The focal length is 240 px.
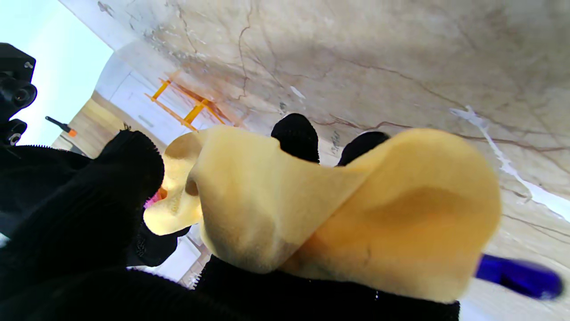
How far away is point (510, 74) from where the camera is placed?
6.9 centimetres

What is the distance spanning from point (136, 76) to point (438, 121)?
1056mm

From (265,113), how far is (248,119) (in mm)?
77

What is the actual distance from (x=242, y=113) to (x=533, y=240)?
0.965ft

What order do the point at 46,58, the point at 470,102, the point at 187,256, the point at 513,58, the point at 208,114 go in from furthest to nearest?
the point at 46,58, the point at 187,256, the point at 208,114, the point at 470,102, the point at 513,58

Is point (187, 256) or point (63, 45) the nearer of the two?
point (187, 256)

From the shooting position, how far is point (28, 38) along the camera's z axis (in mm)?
721

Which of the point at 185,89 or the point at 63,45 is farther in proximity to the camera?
the point at 63,45

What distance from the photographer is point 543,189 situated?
0.313 ft

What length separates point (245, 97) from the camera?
0.846 feet

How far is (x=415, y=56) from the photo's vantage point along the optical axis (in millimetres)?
84

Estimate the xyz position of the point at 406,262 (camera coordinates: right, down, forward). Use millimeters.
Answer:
(35, 25, 66)

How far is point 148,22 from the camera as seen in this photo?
256mm

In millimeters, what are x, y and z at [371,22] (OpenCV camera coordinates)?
(33, -51, 85)

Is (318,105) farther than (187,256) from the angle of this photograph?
No

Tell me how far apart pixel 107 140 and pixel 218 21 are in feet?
3.067

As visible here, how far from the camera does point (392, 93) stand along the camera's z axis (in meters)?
0.107

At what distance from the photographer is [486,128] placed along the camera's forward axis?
0.293 feet

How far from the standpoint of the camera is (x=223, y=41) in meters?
0.175

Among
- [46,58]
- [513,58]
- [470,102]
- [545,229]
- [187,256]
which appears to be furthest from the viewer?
[46,58]

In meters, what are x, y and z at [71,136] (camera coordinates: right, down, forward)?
(-0.787, -0.125, 0.917)

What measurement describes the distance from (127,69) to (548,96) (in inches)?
44.19

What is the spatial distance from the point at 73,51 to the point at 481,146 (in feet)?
3.771
